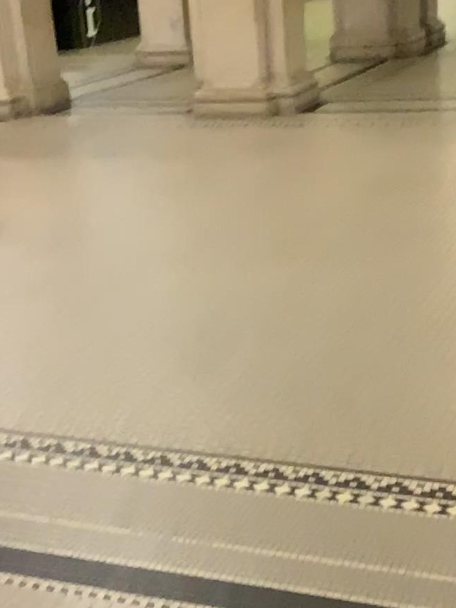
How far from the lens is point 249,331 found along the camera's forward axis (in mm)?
4484

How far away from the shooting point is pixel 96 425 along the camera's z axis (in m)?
3.70

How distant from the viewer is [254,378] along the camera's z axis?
4004mm

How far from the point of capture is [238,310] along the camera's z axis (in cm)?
473

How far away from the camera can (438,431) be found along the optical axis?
3.46 m

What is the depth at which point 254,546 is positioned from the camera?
2878 mm

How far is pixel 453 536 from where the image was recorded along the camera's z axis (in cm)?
284

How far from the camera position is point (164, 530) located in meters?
3.00
